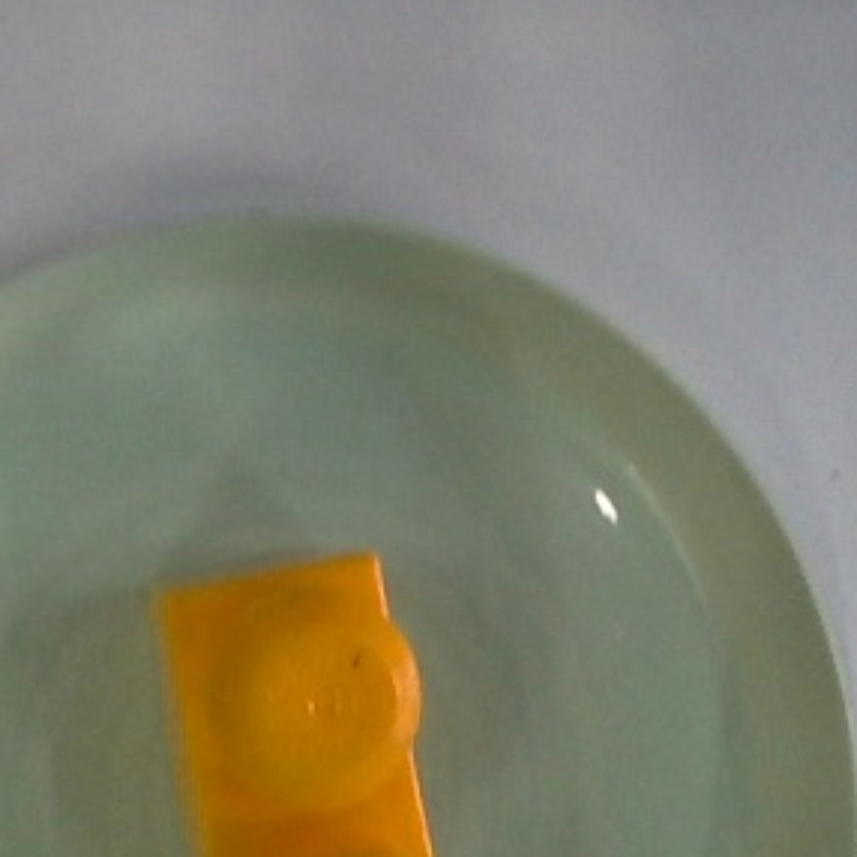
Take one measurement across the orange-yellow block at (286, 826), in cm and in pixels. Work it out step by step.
True size ≈ 2.9 cm
Edges: (197, 844), (421, 801)
Size in pixels = √((421 - 197)² + (844 - 801)²) = 228 px
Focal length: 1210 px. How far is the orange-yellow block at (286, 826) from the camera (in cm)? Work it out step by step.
Distance from the camera = focal length · true size / size in pixels = 1210 · 2.9 / 228 = 15.4 cm
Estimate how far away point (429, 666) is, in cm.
20.2
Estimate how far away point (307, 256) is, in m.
0.198
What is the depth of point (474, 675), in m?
0.203
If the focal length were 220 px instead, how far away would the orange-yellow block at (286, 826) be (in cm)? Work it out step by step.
Distance from the camera = focal length · true size / size in pixels = 220 · 2.9 / 228 = 2.8 cm
